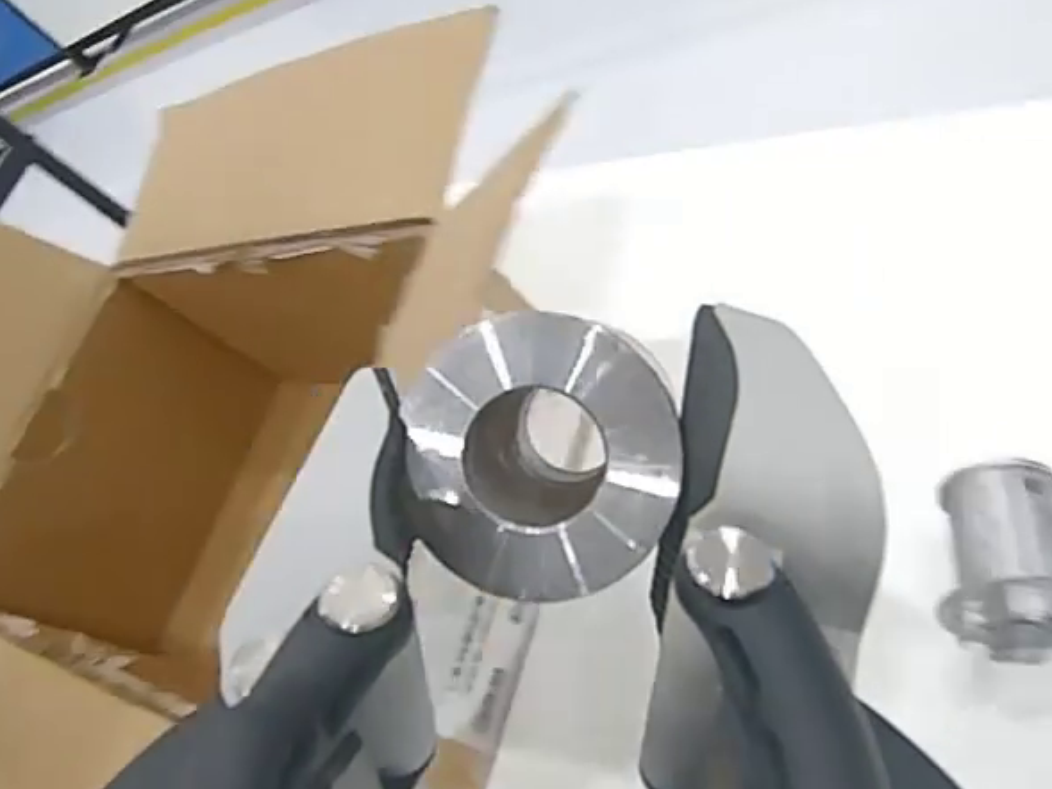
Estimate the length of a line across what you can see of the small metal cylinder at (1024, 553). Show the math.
Real size ~ 7.5 cm
Edge pixels: (1024, 461), (1024, 661)
Apparent size = 661 - 461 = 200 px
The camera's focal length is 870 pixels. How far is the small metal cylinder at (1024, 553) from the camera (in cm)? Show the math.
Distance from the camera = focal length * real size / apparent size = 870 * 7.5 / 200 = 32.6 cm
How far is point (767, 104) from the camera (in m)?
1.494
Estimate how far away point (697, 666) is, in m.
0.084
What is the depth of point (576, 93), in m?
1.804
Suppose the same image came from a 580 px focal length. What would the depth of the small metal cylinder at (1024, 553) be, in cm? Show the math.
Distance from the camera = focal length * real size / apparent size = 580 * 7.5 / 200 = 21.8 cm
